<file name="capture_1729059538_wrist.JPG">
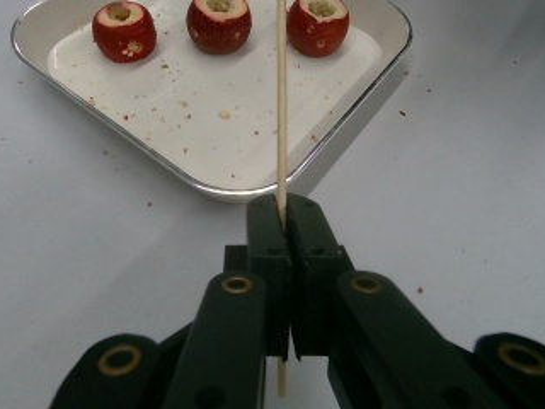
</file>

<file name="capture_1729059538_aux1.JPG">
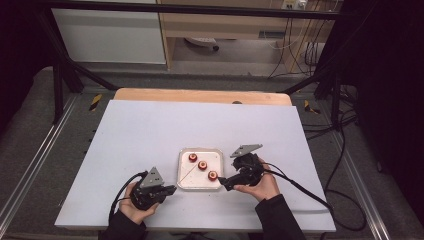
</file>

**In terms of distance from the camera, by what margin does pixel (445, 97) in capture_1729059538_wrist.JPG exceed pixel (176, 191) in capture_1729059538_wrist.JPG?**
5 centimeters.

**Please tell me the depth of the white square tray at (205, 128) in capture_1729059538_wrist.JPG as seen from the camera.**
16 centimeters.

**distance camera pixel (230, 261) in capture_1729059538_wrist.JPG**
8 centimeters.

